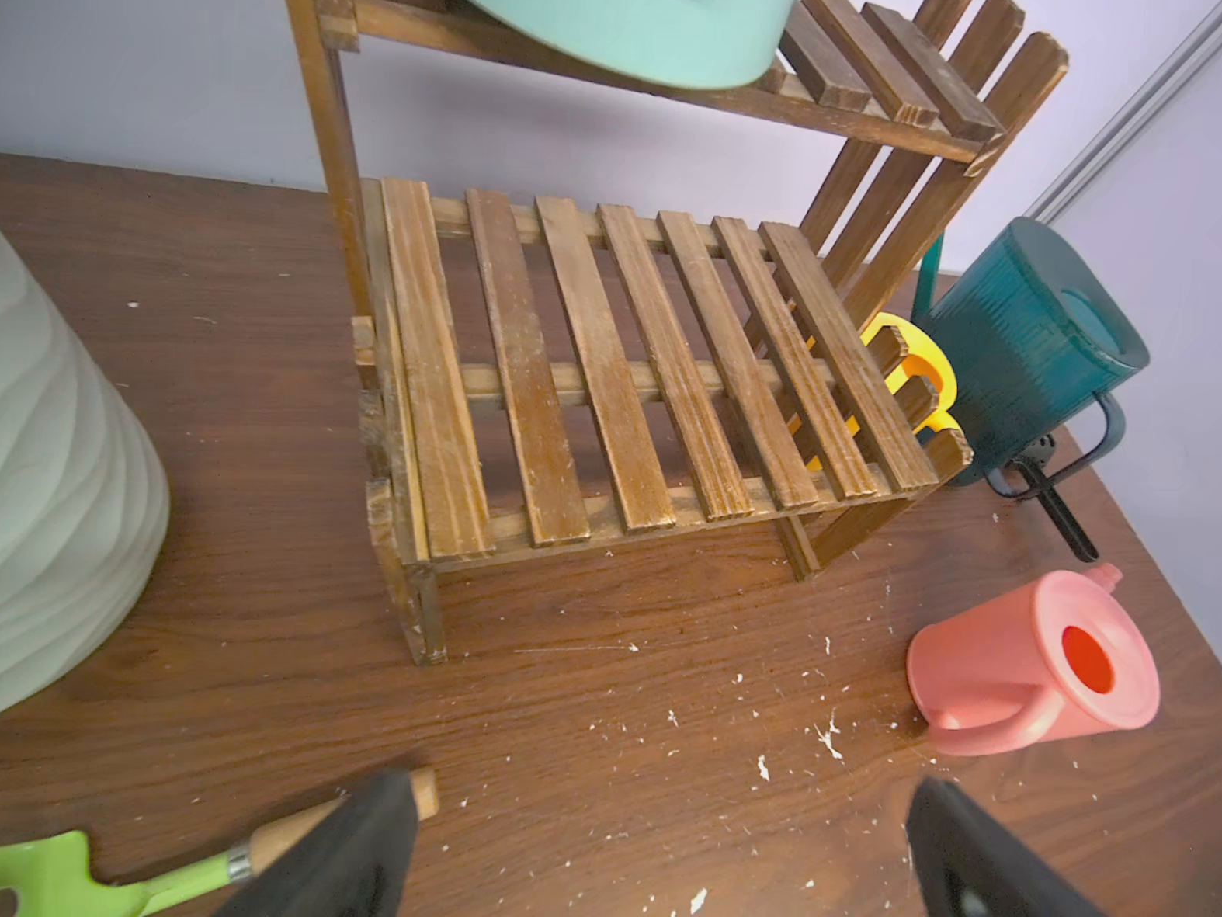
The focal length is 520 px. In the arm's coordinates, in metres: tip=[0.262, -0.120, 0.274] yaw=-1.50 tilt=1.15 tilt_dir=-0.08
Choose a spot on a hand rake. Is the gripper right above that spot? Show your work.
Hand rake: at (56, 871)
Where the gripper would land: (507, 877)
Offset right in the image ~ -0.193 m
Offset up in the image ~ -0.002 m
Image right, in the arm's axes = (cos(yaw), sin(yaw)) = (cos(-1.50), sin(-1.50)) = (0.071, -0.997)
Image up, in the arm's axes = (-sin(yaw), cos(yaw)) = (0.997, 0.071)
Move = offset right * image right + offset up * image up = -0.193 * (0.071, -0.997) + (-0.002) * (0.997, 0.071) = (-0.016, 0.192) m
Goal = tip + move = (0.262, -0.120) + (-0.016, 0.192) = (0.246, 0.072) m
Length of the move = sqrt((-0.016)**2 + 0.192**2) = 0.193 m
Lined up (within 0.02 m)? 0.193 >= 0.02, so no
